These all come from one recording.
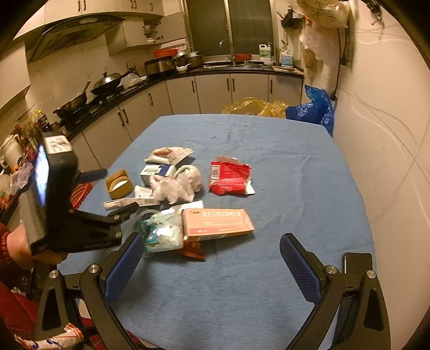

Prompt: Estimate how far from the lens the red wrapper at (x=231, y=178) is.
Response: approx. 0.356 m

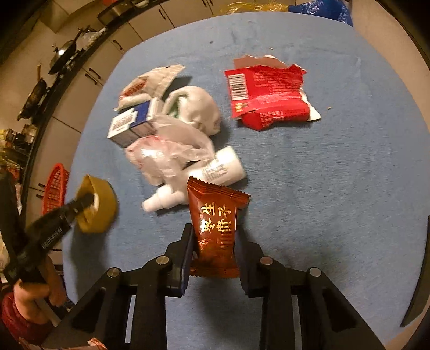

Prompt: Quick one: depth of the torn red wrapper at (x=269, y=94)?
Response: approx. 0.155 m

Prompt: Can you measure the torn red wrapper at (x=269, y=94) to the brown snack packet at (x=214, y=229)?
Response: approx. 0.151 m

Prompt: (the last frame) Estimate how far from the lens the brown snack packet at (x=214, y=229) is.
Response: approx. 0.112 m

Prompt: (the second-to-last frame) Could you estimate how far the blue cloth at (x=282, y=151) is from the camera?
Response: approx. 0.418 m

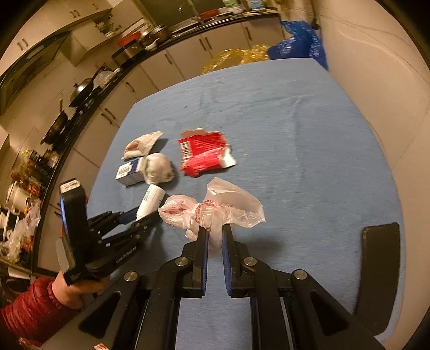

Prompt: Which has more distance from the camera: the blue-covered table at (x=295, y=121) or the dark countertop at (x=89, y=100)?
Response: the dark countertop

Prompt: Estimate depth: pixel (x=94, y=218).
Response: approx. 0.221 m

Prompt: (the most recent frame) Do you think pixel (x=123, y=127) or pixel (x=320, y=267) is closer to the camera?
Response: pixel (x=320, y=267)

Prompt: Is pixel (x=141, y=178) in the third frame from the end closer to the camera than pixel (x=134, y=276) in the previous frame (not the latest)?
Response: no

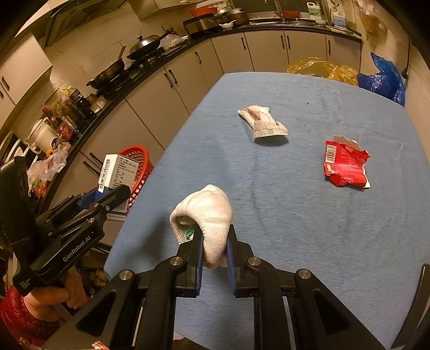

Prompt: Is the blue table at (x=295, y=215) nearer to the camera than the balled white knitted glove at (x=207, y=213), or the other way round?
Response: the balled white knitted glove

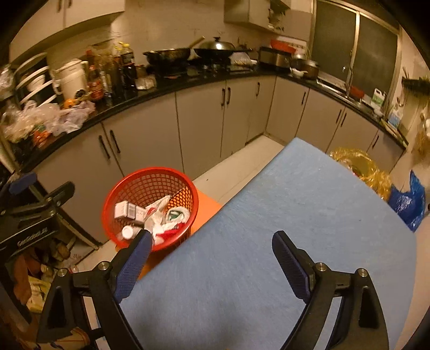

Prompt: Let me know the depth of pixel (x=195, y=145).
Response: approx. 1.101 m

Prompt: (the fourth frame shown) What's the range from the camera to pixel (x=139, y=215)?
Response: approx. 0.301 m

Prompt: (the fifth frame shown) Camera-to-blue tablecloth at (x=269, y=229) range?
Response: approx. 0.288 m

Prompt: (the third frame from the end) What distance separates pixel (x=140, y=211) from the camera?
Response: approx. 0.248 m

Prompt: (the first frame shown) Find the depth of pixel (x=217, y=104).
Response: approx. 1.624 m

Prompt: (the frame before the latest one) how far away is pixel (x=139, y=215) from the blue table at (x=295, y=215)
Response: approx. 0.279 m

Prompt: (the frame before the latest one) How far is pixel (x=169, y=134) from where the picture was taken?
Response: approx. 1.174 m

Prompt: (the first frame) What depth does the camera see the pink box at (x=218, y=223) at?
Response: approx. 0.244 m

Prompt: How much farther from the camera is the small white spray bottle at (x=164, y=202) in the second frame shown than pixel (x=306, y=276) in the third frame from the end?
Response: 0.083 m

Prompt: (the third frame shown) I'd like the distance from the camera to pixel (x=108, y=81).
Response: approx. 1.206 m

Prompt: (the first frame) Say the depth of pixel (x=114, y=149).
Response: approx. 1.104 m

